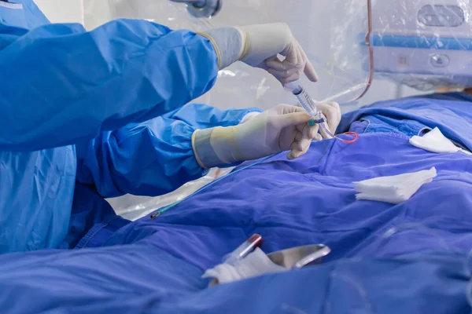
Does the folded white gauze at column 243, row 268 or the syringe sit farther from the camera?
the syringe
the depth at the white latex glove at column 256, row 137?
126.5 cm
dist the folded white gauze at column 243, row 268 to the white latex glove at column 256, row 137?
38.5 cm
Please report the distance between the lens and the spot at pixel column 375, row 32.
163.3 cm
